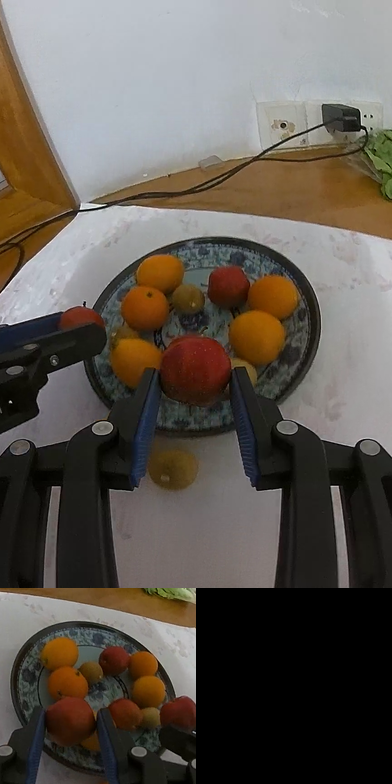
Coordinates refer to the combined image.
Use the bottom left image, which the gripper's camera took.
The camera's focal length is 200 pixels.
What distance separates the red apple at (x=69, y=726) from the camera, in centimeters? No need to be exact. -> 11
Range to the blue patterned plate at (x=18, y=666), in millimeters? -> 173
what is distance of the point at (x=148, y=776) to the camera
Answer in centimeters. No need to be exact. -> 7
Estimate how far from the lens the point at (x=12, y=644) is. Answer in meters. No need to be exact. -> 0.21
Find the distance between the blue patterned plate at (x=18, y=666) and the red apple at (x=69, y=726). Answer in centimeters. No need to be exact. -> 9
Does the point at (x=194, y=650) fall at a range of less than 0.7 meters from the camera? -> yes
